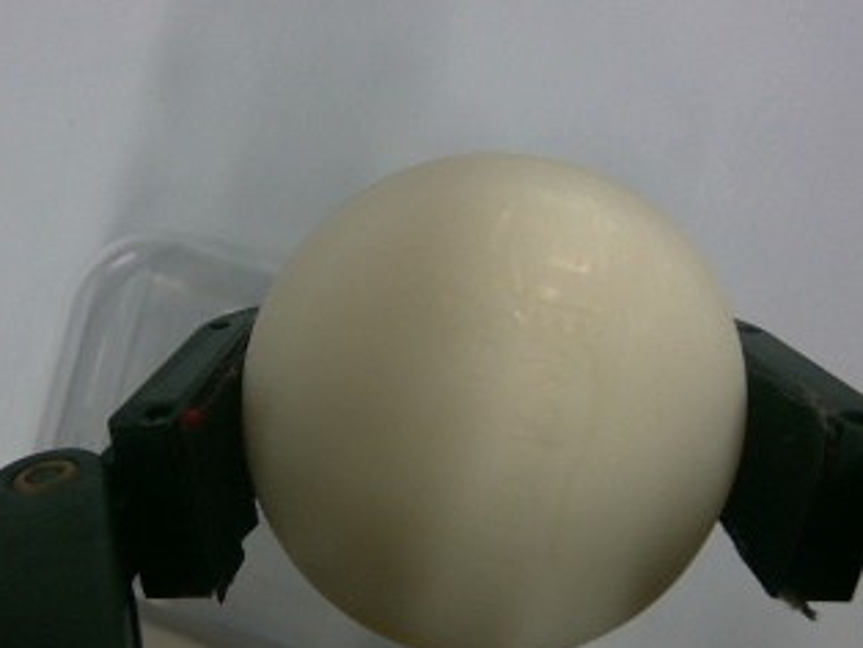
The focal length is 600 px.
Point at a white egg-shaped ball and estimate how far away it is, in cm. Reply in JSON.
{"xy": [496, 391], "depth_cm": 6.8}
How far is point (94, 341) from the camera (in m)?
0.16
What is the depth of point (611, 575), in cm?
7.1
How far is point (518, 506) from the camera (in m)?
0.07
